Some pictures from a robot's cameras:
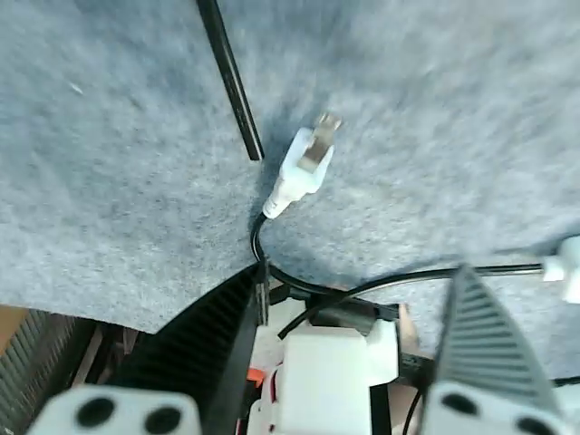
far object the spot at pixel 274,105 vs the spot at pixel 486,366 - The spot at pixel 274,105.
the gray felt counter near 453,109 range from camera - 6.4 inches.
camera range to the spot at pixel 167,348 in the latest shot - 3.6 inches.
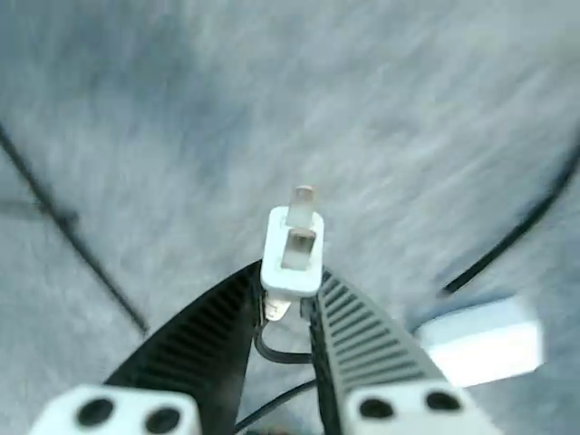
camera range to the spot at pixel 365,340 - 3.6 inches.
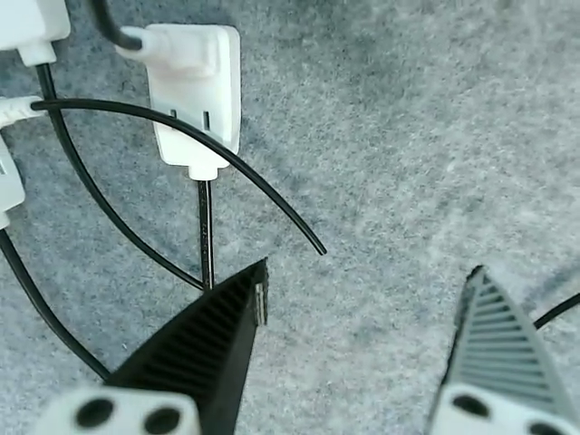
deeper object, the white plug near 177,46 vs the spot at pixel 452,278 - The spot at pixel 452,278.
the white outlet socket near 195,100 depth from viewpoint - 7.8 inches.
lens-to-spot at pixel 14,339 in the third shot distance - 10.4 inches.
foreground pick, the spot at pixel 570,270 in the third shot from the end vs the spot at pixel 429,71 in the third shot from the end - The spot at pixel 429,71 in the third shot from the end.
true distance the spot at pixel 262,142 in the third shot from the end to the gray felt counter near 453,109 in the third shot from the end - 3.0 inches.
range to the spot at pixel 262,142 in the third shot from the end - 6.2 inches.
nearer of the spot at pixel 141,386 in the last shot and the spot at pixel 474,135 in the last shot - The spot at pixel 141,386 in the last shot.
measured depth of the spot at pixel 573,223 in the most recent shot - 7.9 inches.
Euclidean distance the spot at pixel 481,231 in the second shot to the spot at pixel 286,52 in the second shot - 4.7 inches.
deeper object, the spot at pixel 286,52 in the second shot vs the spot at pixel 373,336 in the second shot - The spot at pixel 286,52 in the second shot.
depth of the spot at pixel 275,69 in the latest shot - 7.9 inches.
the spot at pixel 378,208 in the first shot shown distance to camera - 7.2 inches.
